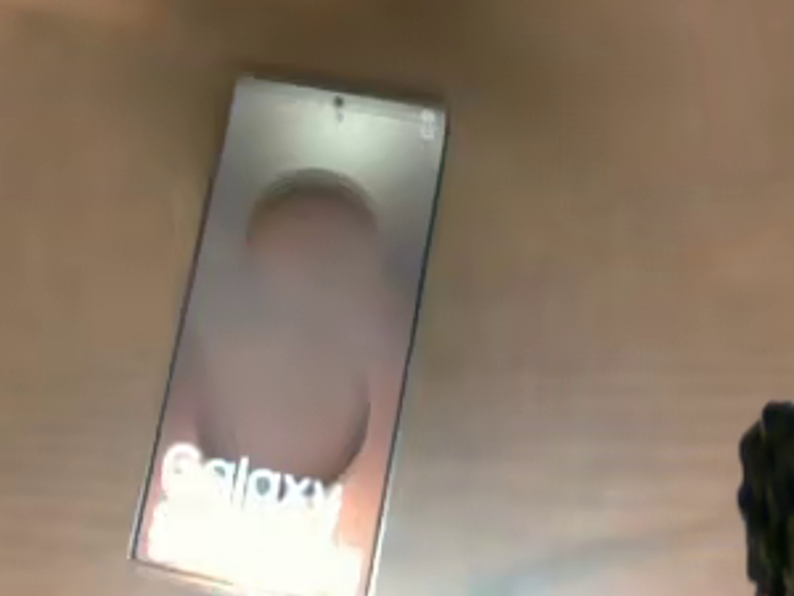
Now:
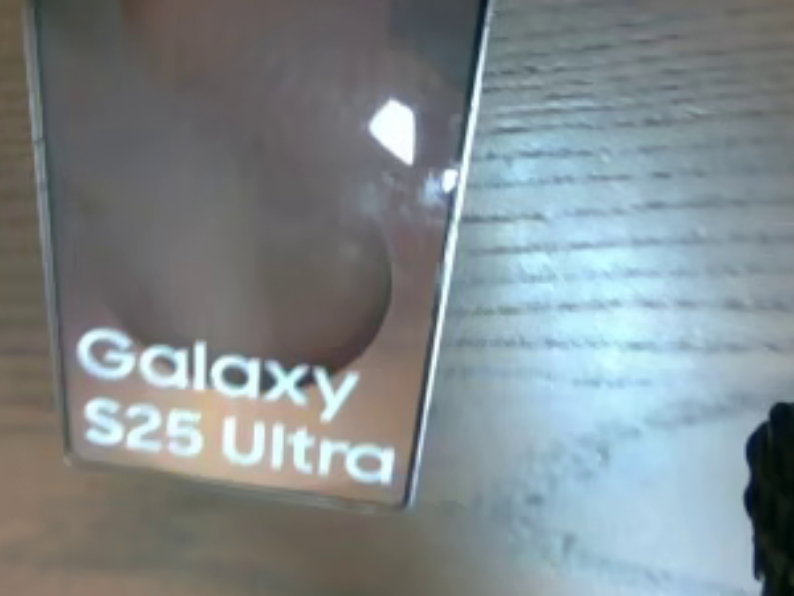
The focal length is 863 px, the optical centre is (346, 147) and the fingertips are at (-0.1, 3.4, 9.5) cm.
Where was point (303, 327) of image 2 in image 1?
[311, 451]
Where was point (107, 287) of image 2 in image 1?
[195, 414]
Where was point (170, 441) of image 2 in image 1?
[209, 538]
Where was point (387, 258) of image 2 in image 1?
[369, 402]
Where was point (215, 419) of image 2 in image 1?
[244, 520]
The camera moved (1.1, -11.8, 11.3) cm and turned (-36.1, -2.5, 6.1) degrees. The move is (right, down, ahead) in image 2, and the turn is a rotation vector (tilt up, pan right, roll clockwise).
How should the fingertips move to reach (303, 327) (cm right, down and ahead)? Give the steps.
Match in image 1: (311, 451)
Lens distortion: small
With the camera's turn undone = (311, 451) rotated by (36.1, 2.5, -6.1) degrees = (353, -111)
Disparity in y = -111 − 327 = -438 px
Pixels from centre = -111 − 147 = -258 px
Depth = (focal length × move down − pixels from centre × move ahead) ÷ disparity = (863 × (-11.8) − (-258) × 11.3) ÷ (-438) = (-10183.4 − (-2915.4)) ÷ (-438) = -7268 ÷ (-438) = 16.6 cm
Right of the camera = (x − centre x) × depth ÷ focal length = (303 − 346) × 16.6 ÷ 863 = -0.8 cm
Down from the camera = (y − centre y) × depth ÷ focal length = (327 − 147) × 16.6 ÷ 863 = 3.5 cm
Offset = (right, down, depth) − fingertips = (-0.8, 3.5, 16.6) − (-0.1, 3.4, 9.5) = (-0.7, 0.1, 7.1) cm
Between the fingers? no
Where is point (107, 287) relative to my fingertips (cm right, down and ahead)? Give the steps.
Match in image 1: (195, 414)
Lens distortion: small
With the camera's turn undone = (195, 414) rotated by (36.1, 2.5, -6.1) degrees = (233, -135)
Disparity in y = -135 − 287 = -422 px
Pixels from centre = -135 − 147 = -282 px
Depth = (focal length × move down − pixels from centre × move ahead) ÷ disparity = (863 × (-11.8) − (-282) × 11.3) ÷ (-422) = (-10183.4 − (-3186.6)) ÷ (-422) = -6996.8 ÷ (-422) = 16.6 cm
Right of the camera = (x − centre x) × depth ÷ focal length = (107 − 346) × 16.6 ÷ 863 = -4.6 cm
Down from the camera = (y − centre y) × depth ÷ focal length = (287 − 147) × 16.6 ÷ 863 = 2.7 cm
Offset = (right, down, depth) − fingertips = (-4.6, 2.7, 16.6) − (-0.1, 3.4, 9.5) = (-4.5, -0.7, 7.1) cm
Between the fingers? no
